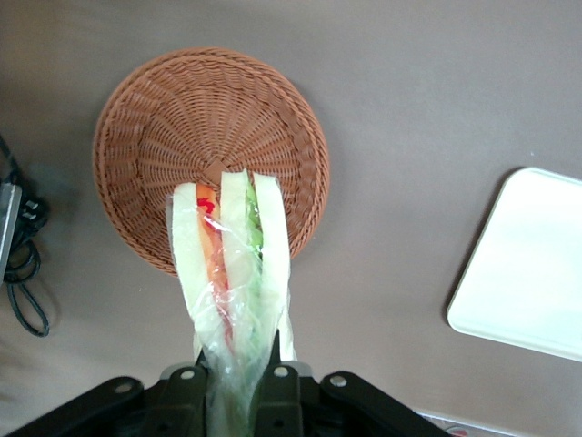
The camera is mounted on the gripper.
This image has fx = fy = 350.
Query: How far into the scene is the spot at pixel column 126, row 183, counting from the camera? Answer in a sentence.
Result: It's roughly 18.4 in from the lens.
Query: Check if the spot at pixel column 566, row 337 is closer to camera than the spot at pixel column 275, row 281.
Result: Nope.
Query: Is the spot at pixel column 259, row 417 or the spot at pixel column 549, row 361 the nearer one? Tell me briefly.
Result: Looks like the spot at pixel column 259, row 417.
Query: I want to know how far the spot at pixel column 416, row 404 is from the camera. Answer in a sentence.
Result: It's 23.6 in away.
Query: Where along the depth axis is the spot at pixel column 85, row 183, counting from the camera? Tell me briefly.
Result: Around 19.3 in.
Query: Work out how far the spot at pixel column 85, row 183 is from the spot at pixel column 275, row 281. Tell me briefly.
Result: Estimated: 17.8 in.
